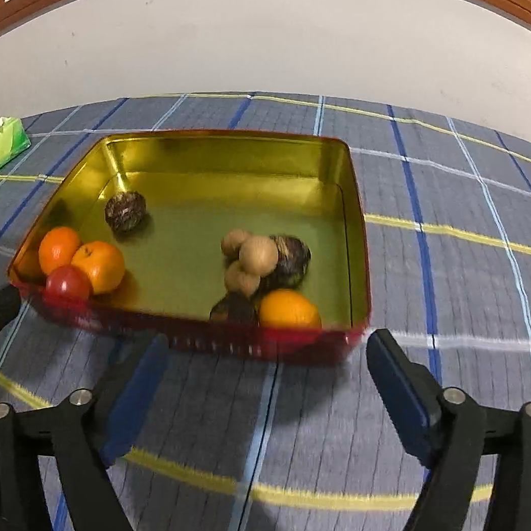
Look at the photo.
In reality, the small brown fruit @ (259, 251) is 2.4 cm wide.
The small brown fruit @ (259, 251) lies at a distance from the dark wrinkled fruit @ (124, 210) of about 13.2 cm.
